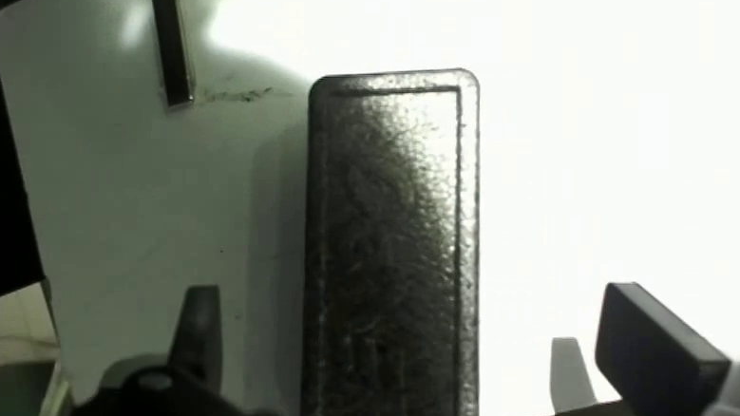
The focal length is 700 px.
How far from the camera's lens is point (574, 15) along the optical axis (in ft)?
0.76

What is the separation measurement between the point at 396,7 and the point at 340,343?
113mm

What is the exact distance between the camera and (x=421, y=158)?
20.2 cm

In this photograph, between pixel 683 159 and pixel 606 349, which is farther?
pixel 683 159

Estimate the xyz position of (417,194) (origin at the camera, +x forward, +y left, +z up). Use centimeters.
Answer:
(20.0, -1.3, 0.4)

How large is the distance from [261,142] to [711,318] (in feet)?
0.48

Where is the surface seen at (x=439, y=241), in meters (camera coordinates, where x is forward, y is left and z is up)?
(0.198, -0.019, -0.010)

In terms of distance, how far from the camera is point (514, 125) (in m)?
0.23

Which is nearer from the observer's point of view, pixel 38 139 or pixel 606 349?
pixel 606 349

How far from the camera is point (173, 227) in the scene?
242 millimetres

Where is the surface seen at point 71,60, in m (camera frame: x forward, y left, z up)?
(0.251, 0.111, 0.055)

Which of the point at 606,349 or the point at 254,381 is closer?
the point at 606,349

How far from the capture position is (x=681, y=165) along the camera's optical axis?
223 mm

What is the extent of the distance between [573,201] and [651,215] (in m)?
0.02

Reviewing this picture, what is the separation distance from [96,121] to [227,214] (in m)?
0.06

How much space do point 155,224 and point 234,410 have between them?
0.16m

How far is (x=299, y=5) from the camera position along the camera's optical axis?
240mm

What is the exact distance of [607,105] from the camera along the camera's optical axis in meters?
0.23

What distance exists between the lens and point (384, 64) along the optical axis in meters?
0.24

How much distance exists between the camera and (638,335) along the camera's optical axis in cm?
14.9

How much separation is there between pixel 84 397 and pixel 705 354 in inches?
7.94
